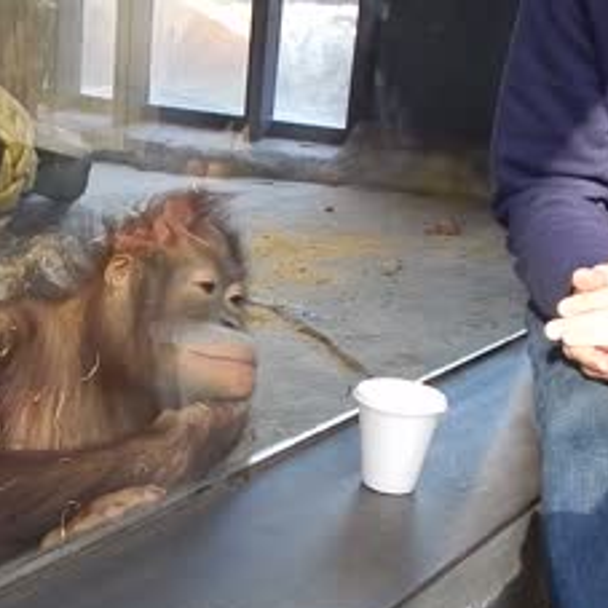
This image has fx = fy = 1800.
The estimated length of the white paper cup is 9 cm.
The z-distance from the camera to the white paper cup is 147 cm.
